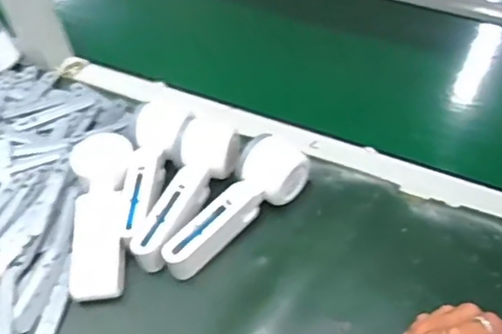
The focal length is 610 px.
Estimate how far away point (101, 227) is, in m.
0.571
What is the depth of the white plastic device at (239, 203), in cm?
60.0
